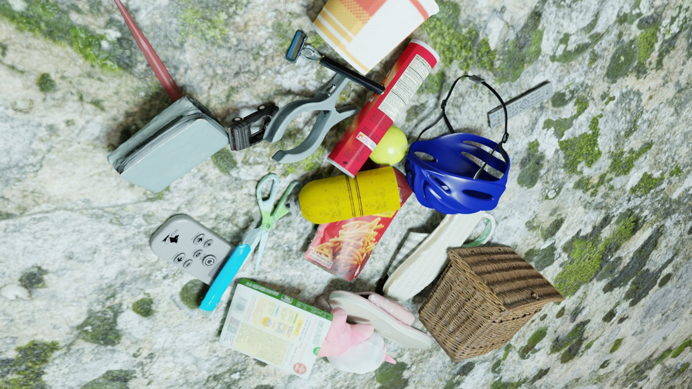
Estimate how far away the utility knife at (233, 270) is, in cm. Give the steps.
Opposite edges: (257, 227), (202, 313)
Real size parallel to the image plane: about 16.1 cm
Size in the image = sqrt((257 - 202)^2 + (313 - 227)^2) = 102 px
Focal length: about 500 px
Distance = focal length * real size / size in the image = 500 * 16.1 / 102 = 78.9 cm
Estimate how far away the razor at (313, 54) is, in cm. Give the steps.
Opposite edges: (294, 35), (381, 94)
Real size parallel to the image plane: about 14.5 cm
Size in the image = sqrt((381 - 294)^2 + (94 - 35)^2) = 105 px
Distance = focal length * real size / size in the image = 500 * 14.5 / 105 = 69.0 cm
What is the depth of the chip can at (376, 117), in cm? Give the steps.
Opposite edges: (429, 46), (339, 169)
Real size parallel to the image plane: about 22.5 cm
Size in the image = sqrt((429 - 339)^2 + (169 - 46)^2) = 152 px
Distance = focal length * real size / size in the image = 500 * 22.5 / 152 = 74.0 cm
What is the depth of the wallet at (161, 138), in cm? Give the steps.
Opposite edges: (121, 178), (210, 112)
Real size parallel to the image plane: about 14.0 cm
Size in the image = sqrt((210 - 121)^2 + (178 - 112)^2) = 111 px
Distance = focal length * real size / size in the image = 500 * 14.0 / 111 = 63.1 cm
